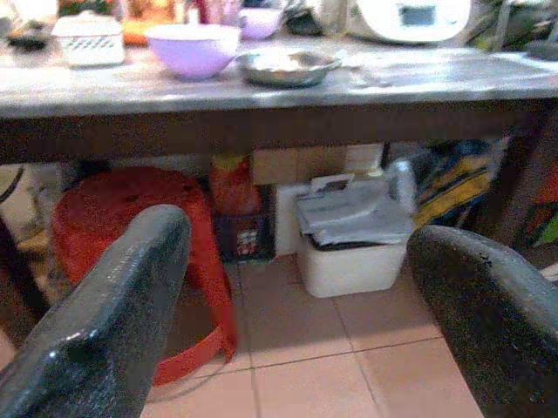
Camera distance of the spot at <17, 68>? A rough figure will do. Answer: The spot at <17, 68> has a depth from the camera of 60 centimetres.
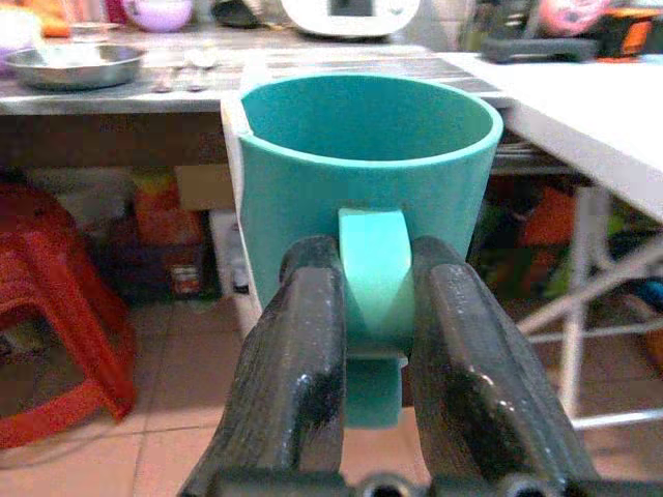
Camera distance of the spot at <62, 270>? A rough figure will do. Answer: The spot at <62, 270> has a depth from the camera of 75 centimetres.
